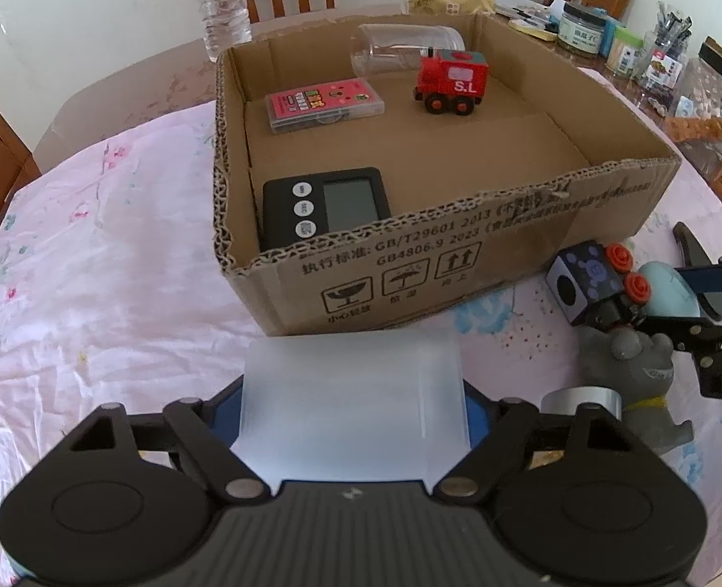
What is the distance between the camera and the surface at (x=352, y=29)?
0.254 m
How much larger is the depth of the surface at (x=237, y=313) than that of the surface at (x=254, y=583)?
0.152 m
How much distance separates the camera from the surface at (x=428, y=436)?
0.117 m
Tell me which of the surface at (x=110, y=332) and the surface at (x=536, y=142) sits nearer to the lens.
The surface at (x=110, y=332)
Not the pixel distance, the real one: how far is the surface at (x=150, y=109) from the surface at (x=536, y=142)?
0.400 m
What's the distance from my viewpoint to the surface at (x=150, y=109)?
0.329 m
